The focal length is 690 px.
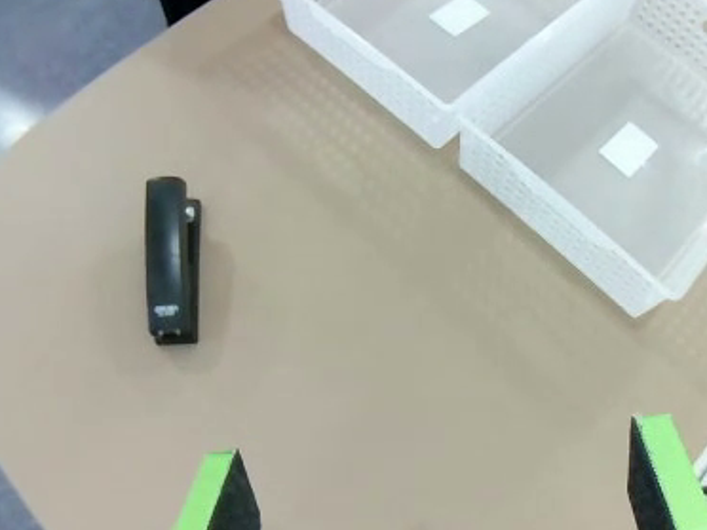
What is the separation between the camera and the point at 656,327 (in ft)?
1.676

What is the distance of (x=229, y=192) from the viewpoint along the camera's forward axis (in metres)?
0.554

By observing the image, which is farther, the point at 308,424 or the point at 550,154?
the point at 550,154

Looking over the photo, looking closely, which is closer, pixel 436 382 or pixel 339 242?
pixel 436 382

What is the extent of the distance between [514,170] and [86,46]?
1.656m

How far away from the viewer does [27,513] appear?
50.26 inches

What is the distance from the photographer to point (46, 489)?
1.496 ft

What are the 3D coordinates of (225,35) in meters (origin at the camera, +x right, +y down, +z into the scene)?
(-0.123, -0.216, 0.621)

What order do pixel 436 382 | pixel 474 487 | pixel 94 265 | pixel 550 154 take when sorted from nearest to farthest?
pixel 474 487 < pixel 436 382 < pixel 94 265 < pixel 550 154

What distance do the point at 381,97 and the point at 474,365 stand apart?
0.788 feet

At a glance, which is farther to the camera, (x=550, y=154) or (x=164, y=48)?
(x=164, y=48)

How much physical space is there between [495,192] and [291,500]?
0.286 meters

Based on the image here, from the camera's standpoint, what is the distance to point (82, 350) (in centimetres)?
49.9

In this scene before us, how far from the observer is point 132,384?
0.489m

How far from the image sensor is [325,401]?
0.487 meters

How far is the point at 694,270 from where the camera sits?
1.463 ft

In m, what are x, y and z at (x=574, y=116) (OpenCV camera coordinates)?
(0.197, -0.133, 0.586)

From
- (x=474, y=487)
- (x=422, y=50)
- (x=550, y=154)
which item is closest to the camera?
(x=474, y=487)

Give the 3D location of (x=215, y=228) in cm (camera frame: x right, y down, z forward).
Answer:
(-11.0, -2.8, 54.1)

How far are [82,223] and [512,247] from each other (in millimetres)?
351

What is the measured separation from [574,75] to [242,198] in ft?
1.068

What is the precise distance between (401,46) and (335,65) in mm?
65

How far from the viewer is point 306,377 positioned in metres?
0.494
